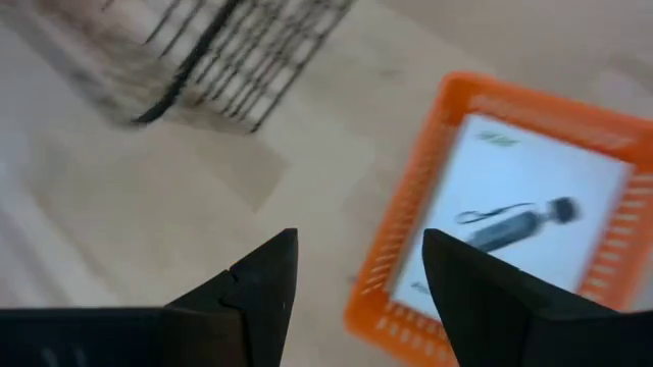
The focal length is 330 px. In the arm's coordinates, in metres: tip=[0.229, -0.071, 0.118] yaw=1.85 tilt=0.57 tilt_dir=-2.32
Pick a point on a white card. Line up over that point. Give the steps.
White card: at (520, 208)
Spot straight below the gripper: (390, 233)
Offset right in the picture ≈ 0.068 m
Offset up in the picture ≈ 0.014 m
Picture right, in the arm's axes = (cos(yaw), sin(yaw)) = (cos(1.85), sin(1.85)) = (-0.276, 0.961)
Picture up, in the arm's axes = (-sin(yaw), cos(yaw)) = (-0.961, -0.276)
Move = offset right × picture right + offset up × picture up = 0.068 × (-0.276, 0.961) + 0.014 × (-0.961, -0.276) = (-0.032, 0.061) m
Goal = tip + move = (0.229, -0.071) + (-0.032, 0.061) = (0.197, -0.010) m
Distance to move = √((-0.032)² + 0.061²) = 0.069 m
Lined up before the move (within 0.02 m)? 0.069 ≥ 0.02, so no
